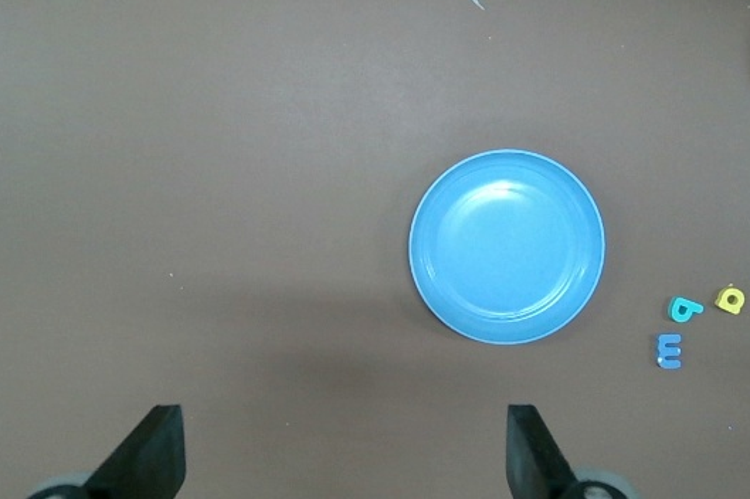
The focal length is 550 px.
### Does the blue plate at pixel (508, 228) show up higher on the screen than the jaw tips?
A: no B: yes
B

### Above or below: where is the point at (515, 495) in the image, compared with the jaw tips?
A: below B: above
A

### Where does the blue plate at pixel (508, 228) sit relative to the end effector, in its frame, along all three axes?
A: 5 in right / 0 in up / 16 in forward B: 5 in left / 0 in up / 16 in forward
A

